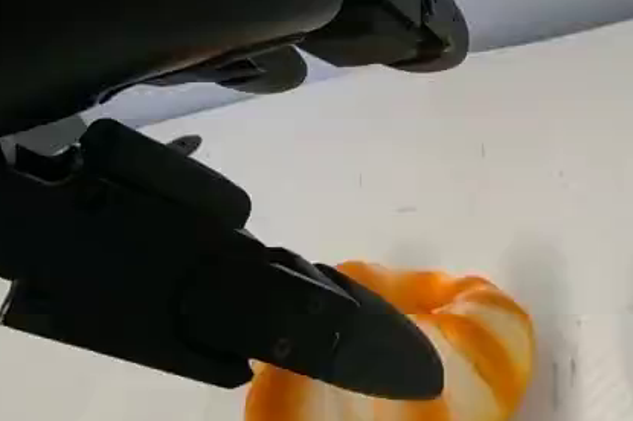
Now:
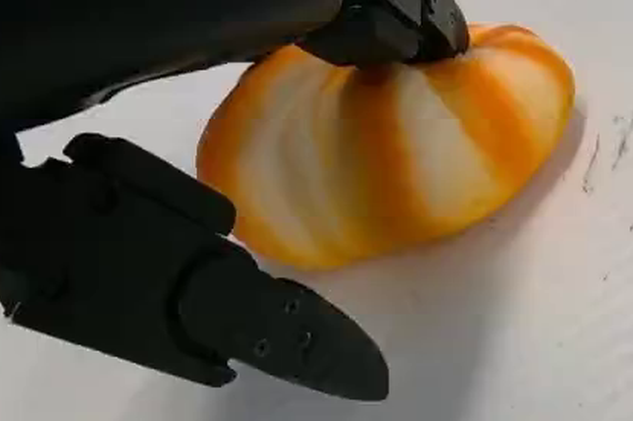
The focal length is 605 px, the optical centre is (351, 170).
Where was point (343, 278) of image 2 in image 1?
out of view
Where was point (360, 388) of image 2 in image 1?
on the gripper
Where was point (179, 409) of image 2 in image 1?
out of view
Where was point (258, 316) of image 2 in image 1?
on the gripper
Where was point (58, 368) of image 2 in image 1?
out of view
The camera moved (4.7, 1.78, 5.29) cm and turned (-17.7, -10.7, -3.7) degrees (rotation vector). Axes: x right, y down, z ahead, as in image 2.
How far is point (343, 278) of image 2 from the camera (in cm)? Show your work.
Same point in image 1: out of view, so can't triangulate
Depth by eye ≈ 17.0 cm
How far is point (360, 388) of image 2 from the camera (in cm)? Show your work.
Same point in image 1: it moves with the camera, so can't triangulate
Depth by eye ≈ 11.0 cm
